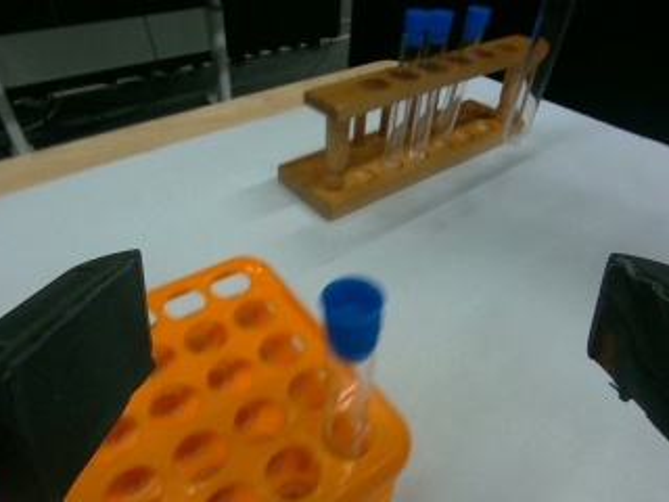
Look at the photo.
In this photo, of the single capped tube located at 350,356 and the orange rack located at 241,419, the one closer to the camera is the single capped tube.
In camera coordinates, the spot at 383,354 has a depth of 24 cm.
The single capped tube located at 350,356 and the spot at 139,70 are 229 cm apart.
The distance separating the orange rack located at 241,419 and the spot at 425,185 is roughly 26 cm.
